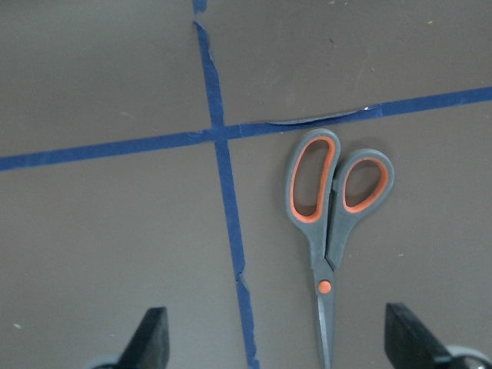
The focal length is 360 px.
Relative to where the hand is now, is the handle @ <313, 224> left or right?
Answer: Going by the photo, right.
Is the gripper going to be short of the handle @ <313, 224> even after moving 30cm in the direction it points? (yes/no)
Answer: No.
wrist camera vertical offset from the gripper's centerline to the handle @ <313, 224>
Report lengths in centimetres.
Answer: Moving 1.7cm up aligns it.
